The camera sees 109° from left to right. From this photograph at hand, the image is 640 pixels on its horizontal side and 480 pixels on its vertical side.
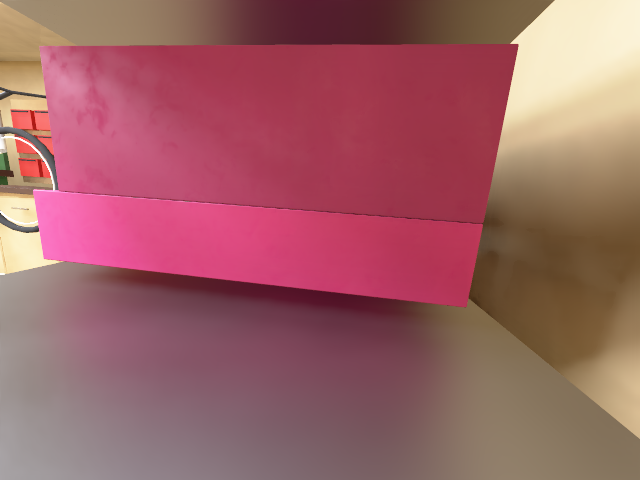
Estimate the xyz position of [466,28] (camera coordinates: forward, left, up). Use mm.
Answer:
(376, -242, 349)

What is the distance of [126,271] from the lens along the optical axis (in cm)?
47.7

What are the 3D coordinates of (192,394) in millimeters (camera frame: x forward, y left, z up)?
(202, 113, -137)

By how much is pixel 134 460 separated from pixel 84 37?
2.434 feet

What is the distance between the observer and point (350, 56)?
0.939ft

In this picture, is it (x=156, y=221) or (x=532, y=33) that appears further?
(x=532, y=33)

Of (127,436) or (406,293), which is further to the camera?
(406,293)

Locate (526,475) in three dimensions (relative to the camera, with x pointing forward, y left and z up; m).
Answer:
(0.158, -0.143, -0.163)

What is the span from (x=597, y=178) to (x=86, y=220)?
0.875m

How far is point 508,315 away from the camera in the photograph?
580mm

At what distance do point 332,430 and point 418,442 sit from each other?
66 millimetres

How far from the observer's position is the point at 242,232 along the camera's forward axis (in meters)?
0.344

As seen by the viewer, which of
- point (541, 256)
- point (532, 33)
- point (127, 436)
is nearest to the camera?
point (127, 436)

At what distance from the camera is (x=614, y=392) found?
13.74 inches

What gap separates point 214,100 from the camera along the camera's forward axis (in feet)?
1.037

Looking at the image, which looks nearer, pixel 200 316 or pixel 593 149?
pixel 200 316

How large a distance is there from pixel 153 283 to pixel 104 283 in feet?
0.261

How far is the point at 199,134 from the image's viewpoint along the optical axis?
0.327 metres

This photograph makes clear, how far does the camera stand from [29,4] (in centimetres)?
39.0

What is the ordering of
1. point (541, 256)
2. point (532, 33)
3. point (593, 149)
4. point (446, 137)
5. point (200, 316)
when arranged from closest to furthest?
1. point (446, 137)
2. point (200, 316)
3. point (593, 149)
4. point (541, 256)
5. point (532, 33)

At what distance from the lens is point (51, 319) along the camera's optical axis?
296 mm

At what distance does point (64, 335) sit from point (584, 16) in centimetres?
100.9

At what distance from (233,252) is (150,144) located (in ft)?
0.658
